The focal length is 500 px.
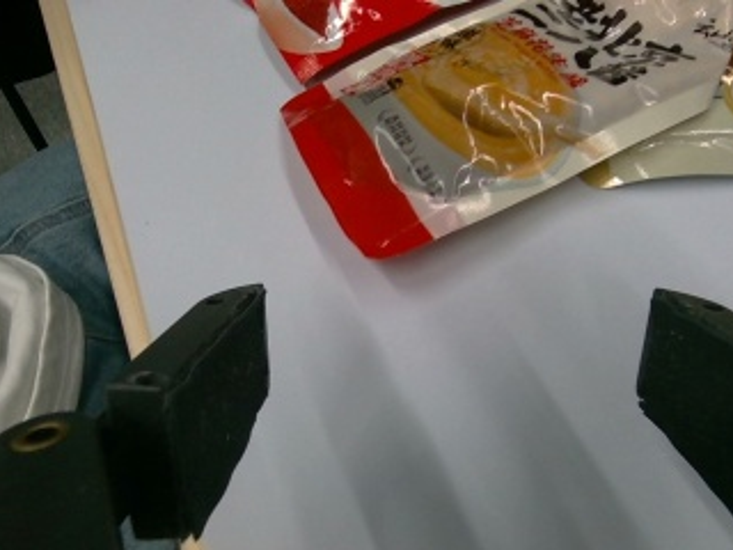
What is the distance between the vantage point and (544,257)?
0.14 meters

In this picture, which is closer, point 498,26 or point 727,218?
point 727,218

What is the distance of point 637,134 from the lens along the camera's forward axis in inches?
5.95

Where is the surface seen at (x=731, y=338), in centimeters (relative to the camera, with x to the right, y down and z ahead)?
(5.5, 0.9, 7.0)

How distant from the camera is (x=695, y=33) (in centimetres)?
16.3

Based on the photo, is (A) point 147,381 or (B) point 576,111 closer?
(A) point 147,381

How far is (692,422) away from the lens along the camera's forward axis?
7.7 centimetres

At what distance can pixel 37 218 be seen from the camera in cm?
32.4

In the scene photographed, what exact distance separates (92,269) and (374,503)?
0.850 feet

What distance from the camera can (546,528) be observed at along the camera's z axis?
109mm

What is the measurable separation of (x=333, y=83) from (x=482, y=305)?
103 mm

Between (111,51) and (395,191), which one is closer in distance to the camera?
(395,191)

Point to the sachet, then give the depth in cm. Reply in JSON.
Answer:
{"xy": [491, 113], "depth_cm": 15.0}

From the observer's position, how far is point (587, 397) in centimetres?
12.2

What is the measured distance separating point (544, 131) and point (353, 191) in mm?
60

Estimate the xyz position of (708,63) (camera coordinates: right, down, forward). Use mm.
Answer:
(114, -71, 156)

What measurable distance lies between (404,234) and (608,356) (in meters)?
0.06

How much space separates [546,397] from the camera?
4.85 inches
